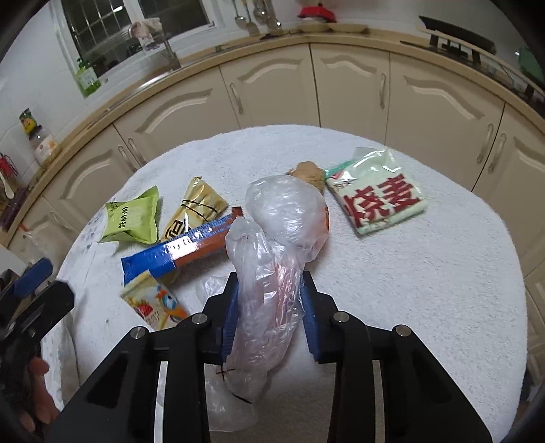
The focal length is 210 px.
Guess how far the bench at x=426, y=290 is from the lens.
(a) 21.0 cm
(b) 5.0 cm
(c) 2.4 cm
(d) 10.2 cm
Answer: d
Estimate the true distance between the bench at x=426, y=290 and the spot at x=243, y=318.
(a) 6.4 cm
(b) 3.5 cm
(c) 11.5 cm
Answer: c
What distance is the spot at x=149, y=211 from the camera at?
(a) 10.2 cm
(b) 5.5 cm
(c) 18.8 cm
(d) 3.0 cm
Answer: c
